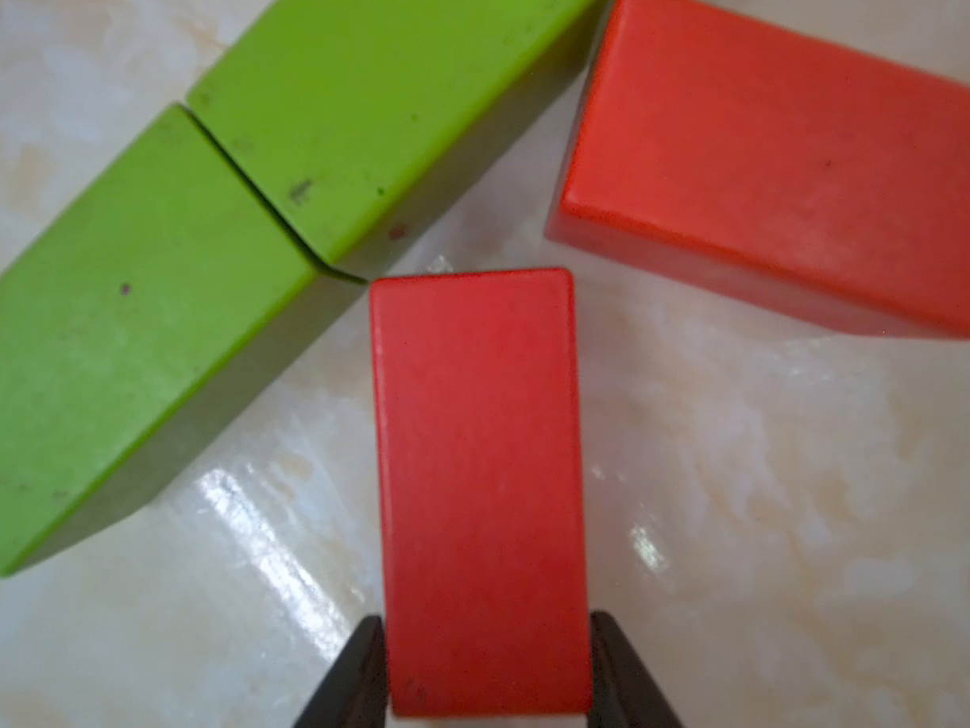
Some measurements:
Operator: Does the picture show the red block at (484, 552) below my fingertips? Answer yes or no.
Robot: no
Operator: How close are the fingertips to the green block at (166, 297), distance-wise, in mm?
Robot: 75
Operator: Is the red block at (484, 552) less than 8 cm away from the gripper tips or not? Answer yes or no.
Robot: yes
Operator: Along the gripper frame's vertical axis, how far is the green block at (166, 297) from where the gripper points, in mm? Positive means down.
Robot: -61
